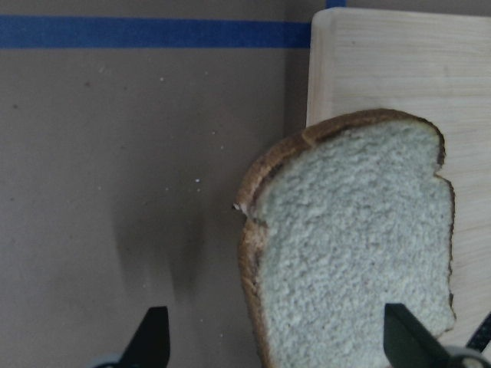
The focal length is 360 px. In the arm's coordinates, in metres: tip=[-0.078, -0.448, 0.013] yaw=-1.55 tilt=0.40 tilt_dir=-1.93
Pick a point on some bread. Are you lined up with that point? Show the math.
Bread: at (347, 205)
Going straight down, the gripper lands at: (273, 312)
Error right in the picture ≈ 0.029 m
Error up in the picture ≈ 0.049 m
Picture right, in the arm's axes = (cos(yaw), sin(yaw)) = (cos(-1.55), sin(-1.55)) = (0.021, -1.000)
Picture up, in the arm's axes = (-sin(yaw), cos(yaw)) = (1.000, 0.021)
Move = error right × picture right + error up × picture up = 0.029 × (0.021, -1.000) + 0.049 × (1.000, 0.021) = (0.050, -0.028) m
Goal = tip + move = (-0.078, -0.448) + (0.050, -0.028) = (-0.028, -0.476) m
Distance to move = √(0.050² + (-0.028)²) = 0.057 m
Lined up (within 0.02 m)? 0.057 ≥ 0.02, so no
